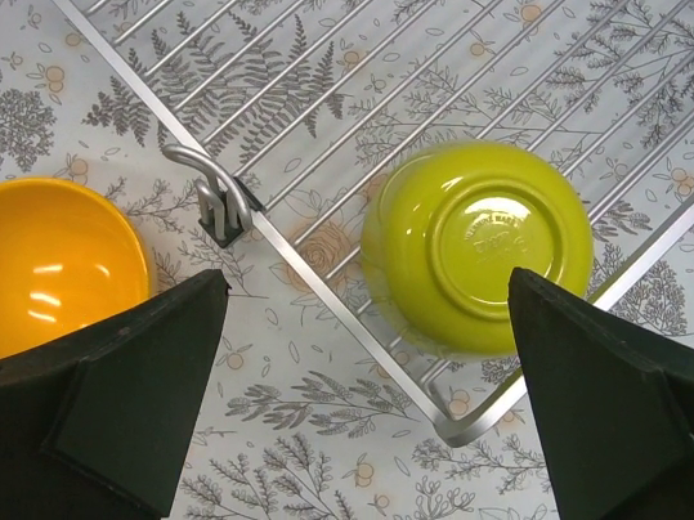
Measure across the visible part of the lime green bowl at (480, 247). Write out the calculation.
Physical size ≈ 9.9 cm
Edges: (388, 318), (557, 173)
Size in the image = √((557 - 388)² + (318 - 173)²) = 223 px
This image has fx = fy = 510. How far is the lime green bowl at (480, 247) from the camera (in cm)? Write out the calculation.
Depth = focal length × physical size / size in the image = 510 × 9.9 / 223 = 22.6 cm
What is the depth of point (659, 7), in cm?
31.9
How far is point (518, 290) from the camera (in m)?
0.141
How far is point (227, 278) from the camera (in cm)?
29.8
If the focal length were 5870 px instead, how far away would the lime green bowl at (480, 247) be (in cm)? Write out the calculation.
Depth = focal length × physical size / size in the image = 5870 × 9.9 / 223 = 260.6 cm
